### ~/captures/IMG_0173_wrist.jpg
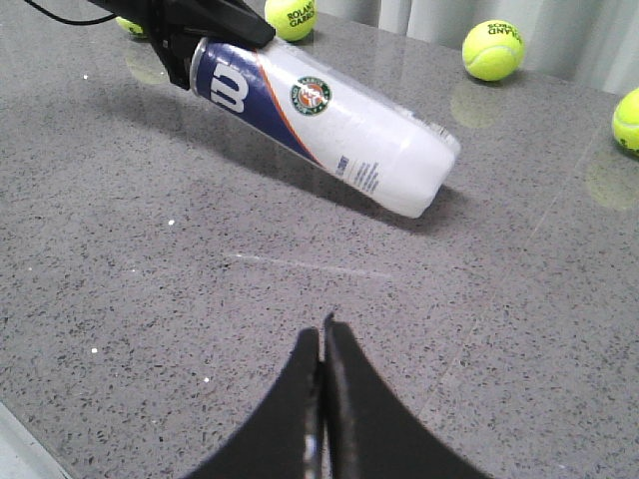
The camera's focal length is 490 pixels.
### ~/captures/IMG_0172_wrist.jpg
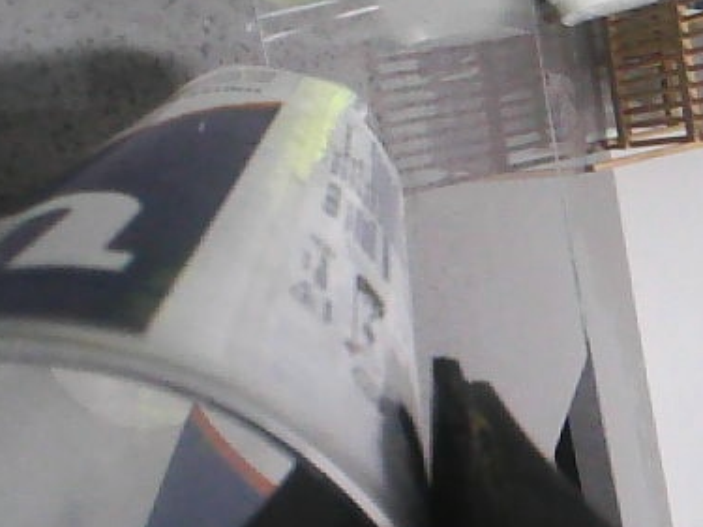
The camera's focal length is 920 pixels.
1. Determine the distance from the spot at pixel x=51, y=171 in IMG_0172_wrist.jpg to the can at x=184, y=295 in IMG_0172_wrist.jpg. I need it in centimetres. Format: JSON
{"result_cm": 14.3}
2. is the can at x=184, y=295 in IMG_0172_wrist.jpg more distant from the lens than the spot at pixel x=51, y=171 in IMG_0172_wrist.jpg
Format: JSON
{"result": false}
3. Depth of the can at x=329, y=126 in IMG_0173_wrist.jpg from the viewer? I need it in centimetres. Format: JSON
{"result_cm": 34.8}
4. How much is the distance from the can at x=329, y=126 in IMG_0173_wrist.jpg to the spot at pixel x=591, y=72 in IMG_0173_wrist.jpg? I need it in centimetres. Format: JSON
{"result_cm": 44.2}
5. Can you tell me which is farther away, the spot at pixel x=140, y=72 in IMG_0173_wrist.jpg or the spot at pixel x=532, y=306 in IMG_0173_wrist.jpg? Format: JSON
{"result": "spot at pixel x=140, y=72 in IMG_0173_wrist.jpg"}
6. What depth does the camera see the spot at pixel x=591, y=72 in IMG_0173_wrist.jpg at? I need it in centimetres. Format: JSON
{"result_cm": 61.5}
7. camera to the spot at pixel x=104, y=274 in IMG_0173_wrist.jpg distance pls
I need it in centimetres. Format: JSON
{"result_cm": 34.5}
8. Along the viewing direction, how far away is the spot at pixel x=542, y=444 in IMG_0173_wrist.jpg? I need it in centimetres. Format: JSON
{"result_cm": 26.4}
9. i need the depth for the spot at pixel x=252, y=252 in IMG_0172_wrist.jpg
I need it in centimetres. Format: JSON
{"result_cm": 11.3}
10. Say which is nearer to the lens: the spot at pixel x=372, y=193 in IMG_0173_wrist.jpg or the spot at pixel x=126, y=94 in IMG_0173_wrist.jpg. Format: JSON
{"result": "spot at pixel x=372, y=193 in IMG_0173_wrist.jpg"}
